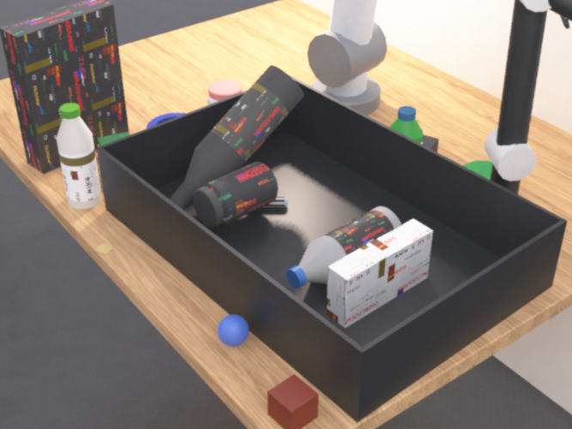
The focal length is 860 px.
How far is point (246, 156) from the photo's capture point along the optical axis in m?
1.394

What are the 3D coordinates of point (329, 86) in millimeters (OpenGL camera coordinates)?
(85, 251, -1693)

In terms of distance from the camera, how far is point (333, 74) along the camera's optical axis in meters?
1.645

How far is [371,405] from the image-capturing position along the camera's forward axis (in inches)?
41.91

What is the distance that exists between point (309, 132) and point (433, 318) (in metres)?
0.600

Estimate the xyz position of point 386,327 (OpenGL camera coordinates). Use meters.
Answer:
(0.140, -0.157, -1.196)

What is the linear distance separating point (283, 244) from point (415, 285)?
0.219 m

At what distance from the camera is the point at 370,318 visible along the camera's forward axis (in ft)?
3.971

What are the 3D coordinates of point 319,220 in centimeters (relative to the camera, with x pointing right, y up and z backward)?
(5.5, -1.0, -140.3)

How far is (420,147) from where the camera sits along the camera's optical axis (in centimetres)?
136.7

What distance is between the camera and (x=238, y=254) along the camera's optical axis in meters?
1.140

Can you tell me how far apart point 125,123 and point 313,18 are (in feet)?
2.213

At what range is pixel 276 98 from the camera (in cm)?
138.9

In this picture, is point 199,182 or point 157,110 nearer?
point 199,182

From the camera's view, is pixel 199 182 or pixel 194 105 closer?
pixel 199 182

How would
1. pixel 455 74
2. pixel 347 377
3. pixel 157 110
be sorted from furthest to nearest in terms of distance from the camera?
1. pixel 455 74
2. pixel 157 110
3. pixel 347 377

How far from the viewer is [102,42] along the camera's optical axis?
1.498m

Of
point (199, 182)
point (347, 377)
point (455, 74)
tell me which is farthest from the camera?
point (455, 74)

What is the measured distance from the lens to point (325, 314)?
3.995ft

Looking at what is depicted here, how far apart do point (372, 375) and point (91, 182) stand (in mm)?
622

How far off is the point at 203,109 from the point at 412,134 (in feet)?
1.168

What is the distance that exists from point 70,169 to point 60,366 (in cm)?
79.3
